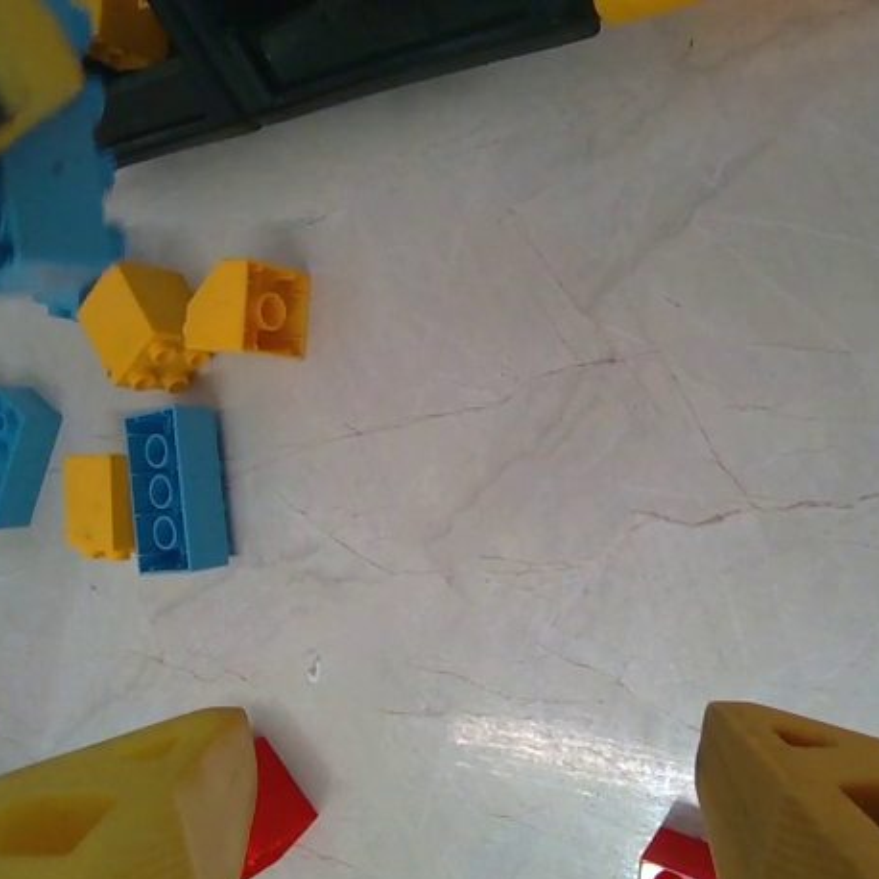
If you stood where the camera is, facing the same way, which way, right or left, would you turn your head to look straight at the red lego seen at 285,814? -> Left.
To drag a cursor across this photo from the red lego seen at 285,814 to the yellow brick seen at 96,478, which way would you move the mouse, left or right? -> Left.
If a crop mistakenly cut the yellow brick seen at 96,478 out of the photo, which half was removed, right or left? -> Left.
